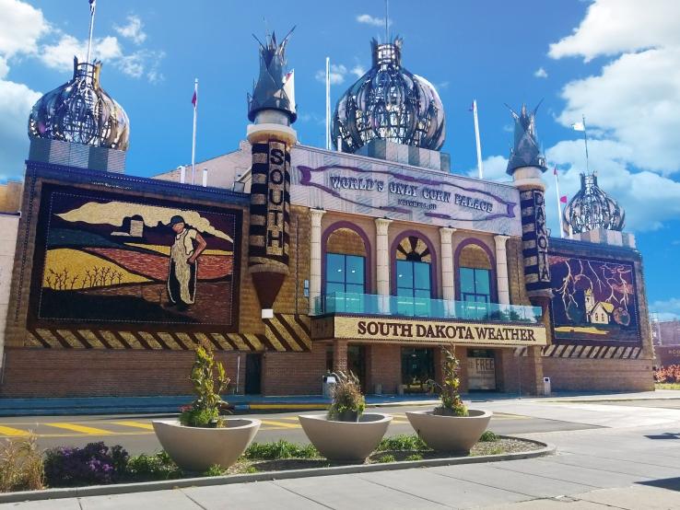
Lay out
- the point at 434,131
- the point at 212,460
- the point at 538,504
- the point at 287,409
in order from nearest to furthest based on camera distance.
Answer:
the point at 538,504 → the point at 212,460 → the point at 287,409 → the point at 434,131

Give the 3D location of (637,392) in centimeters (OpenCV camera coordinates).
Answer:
(2193, 1016, 4259)

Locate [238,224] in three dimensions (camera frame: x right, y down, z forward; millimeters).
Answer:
(-5771, -1750, 32719)

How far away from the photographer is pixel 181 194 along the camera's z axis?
31.5 m

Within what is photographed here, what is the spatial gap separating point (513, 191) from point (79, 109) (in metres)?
29.6

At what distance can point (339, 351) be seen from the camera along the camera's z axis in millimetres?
31297

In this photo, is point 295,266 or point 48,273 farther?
point 295,266

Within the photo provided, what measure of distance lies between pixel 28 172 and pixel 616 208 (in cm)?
4742

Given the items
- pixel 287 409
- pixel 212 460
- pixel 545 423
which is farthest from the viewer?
pixel 287 409

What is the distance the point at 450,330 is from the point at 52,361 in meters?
21.4

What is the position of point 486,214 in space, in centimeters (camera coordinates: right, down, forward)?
(1027, -288, 4059)

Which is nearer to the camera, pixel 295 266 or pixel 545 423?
pixel 545 423

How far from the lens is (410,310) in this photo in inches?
1329

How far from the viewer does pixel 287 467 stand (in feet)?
34.2

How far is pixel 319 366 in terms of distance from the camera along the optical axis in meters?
33.0

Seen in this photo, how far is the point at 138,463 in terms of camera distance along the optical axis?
9.56 m

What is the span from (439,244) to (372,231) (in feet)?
16.8

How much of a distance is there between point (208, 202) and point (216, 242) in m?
2.34

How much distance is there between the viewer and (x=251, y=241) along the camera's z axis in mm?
32219

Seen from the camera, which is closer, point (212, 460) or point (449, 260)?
point (212, 460)

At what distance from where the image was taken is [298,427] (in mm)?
17250

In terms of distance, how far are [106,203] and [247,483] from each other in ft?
78.0

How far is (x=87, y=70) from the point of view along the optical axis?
3572cm
